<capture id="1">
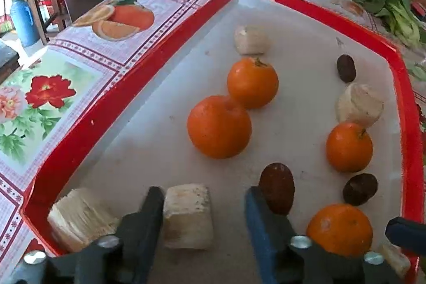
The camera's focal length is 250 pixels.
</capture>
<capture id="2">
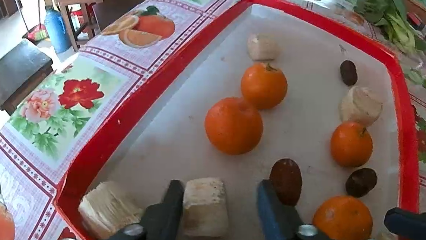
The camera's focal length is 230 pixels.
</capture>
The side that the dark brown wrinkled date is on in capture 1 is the right.
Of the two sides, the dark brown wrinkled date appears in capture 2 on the right.
